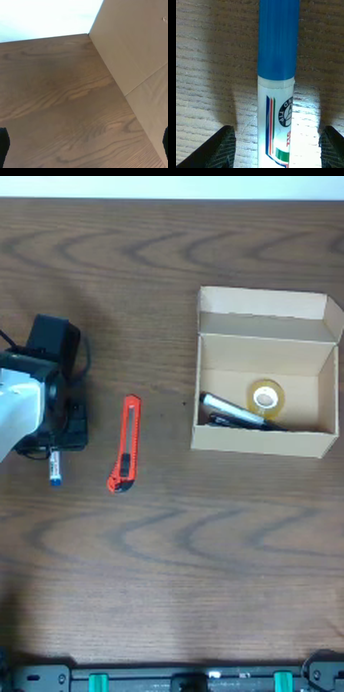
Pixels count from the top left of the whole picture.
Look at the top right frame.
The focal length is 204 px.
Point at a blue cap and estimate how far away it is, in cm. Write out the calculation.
Location: (279, 46)
Edges: (258, 23), (297, 24)
Size in the image = √((297 - 258)² + (24 - 23)²) = 39 px
Real size ≈ 1.4 cm
Distance = focal length · real size / size in the image = 204 · 1.4 / 39 = 7.3 cm
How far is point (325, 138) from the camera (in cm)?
8.6
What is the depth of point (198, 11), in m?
0.083
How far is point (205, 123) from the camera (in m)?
0.100
